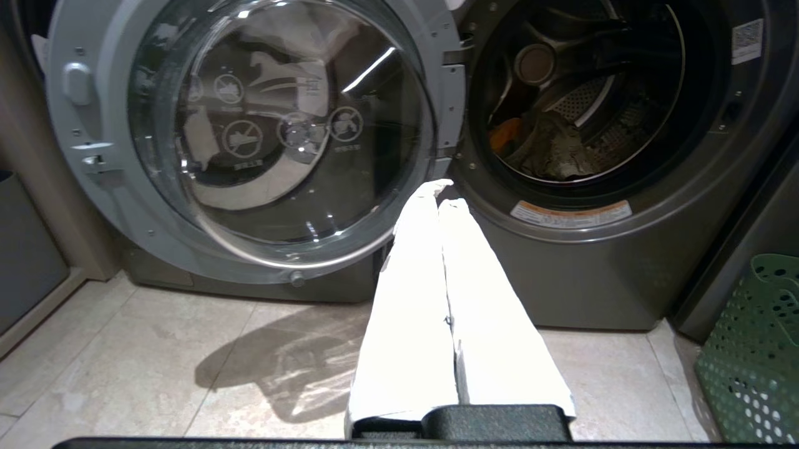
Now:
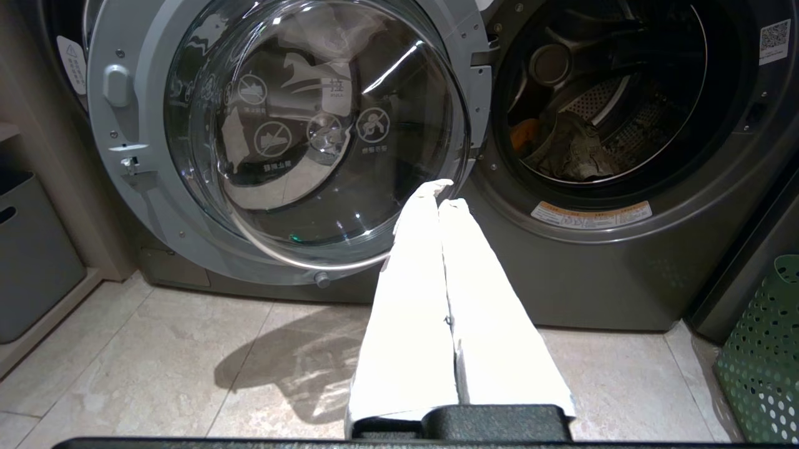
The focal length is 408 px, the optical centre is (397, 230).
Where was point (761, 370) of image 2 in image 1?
[739, 368]
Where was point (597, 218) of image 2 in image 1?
[577, 217]
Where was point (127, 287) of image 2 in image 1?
[111, 286]
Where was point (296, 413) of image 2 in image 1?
[275, 412]
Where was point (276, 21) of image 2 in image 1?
[242, 15]
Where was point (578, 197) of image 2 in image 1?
[557, 197]
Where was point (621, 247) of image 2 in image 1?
[605, 246]
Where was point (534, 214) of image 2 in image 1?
[514, 214]
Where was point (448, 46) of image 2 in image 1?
[419, 46]
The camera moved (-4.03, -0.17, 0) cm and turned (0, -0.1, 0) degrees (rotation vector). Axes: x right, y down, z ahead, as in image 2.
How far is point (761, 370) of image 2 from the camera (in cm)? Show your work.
Same point in image 1: (739, 368)
Lens distortion: small
Without the rotation = (739, 368) rotated by (0, 0.1, 0) degrees = (740, 368)
Shift in x = 740 − 761 = -21 px
Pixels from centre = 740 − 397 = 343 px
Depth = (focal length × move right − pixels from centre × move ahead) / shift = (408 × (-4.03) − 343 × 0) / (-21) = (-1644.24 − 0) / (-21) = -1644.24 / (-21) = 78.3 cm
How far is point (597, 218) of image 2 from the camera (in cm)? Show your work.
Same point in image 1: (577, 217)
Lens distortion: small
Without the rotation = (577, 217) rotated by (0, 0.1, 0) degrees = (578, 217)
Shift in x = 578 − 597 = -19 px
Pixels from centre = 578 − 397 = 181 px
Depth = (focal length × move right − pixels from centre × move ahead) / shift = (408 × (-4.03) − 181 × 0) / (-19) = (-1644.24 − 0) / (-19) = -1644.24 / (-19) = 86.5 cm
